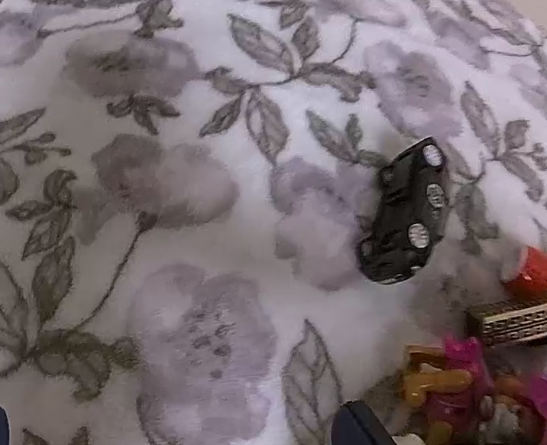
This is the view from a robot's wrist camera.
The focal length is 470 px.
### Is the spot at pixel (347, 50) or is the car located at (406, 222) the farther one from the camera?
Farther: the spot at pixel (347, 50)

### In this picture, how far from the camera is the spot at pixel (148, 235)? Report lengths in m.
0.193 m.

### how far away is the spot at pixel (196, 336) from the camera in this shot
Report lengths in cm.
About 17.8 cm from the camera.

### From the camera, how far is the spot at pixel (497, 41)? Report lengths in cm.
The camera is 31.6 cm from the spot at pixel (497, 41).

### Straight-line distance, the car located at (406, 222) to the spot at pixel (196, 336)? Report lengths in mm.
Looks like 97 mm.

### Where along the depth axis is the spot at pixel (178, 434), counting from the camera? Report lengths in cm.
16.0 cm, roughly.

